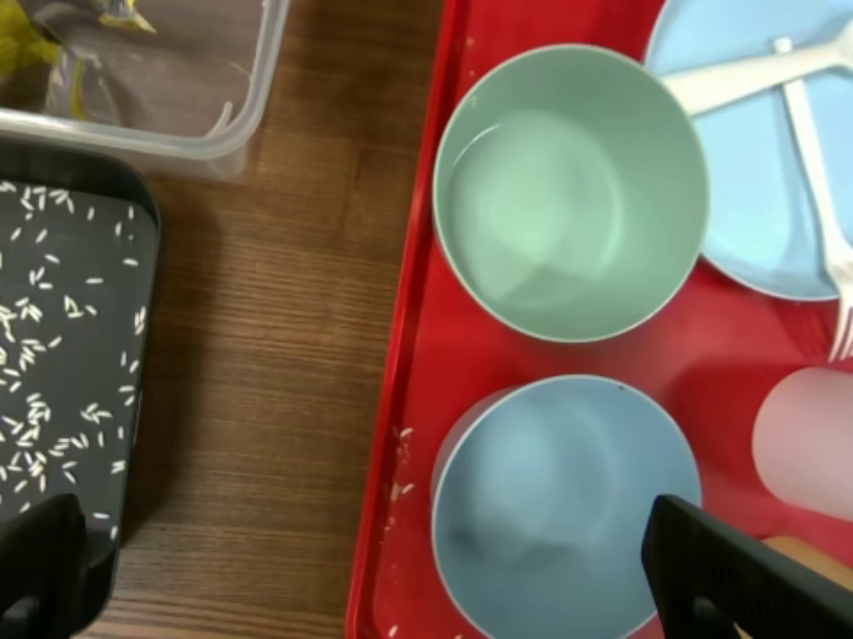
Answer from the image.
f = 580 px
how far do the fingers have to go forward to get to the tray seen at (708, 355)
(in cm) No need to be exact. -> 19 cm
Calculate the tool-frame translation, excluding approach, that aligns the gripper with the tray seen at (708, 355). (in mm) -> Right: 174 mm, down: 73 mm
